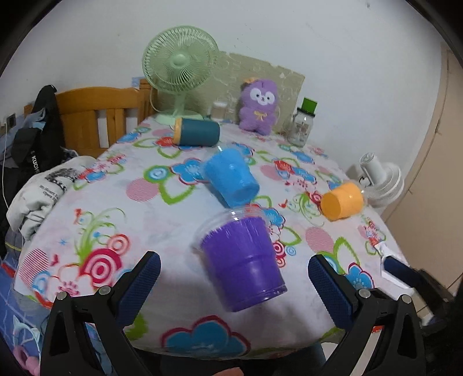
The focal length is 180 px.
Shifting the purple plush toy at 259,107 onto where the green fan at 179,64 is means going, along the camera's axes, 23 centimeters left, 3 centimeters up and 21 centimeters back.
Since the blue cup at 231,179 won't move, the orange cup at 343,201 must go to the left in the image to meet it.
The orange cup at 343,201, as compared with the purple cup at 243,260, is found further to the right in the image.
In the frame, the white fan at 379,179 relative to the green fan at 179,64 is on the right.
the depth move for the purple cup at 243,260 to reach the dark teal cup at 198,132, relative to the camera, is farther
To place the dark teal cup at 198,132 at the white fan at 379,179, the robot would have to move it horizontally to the right in the image.
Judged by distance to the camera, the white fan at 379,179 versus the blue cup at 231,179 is farther.
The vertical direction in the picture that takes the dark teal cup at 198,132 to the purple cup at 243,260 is down.
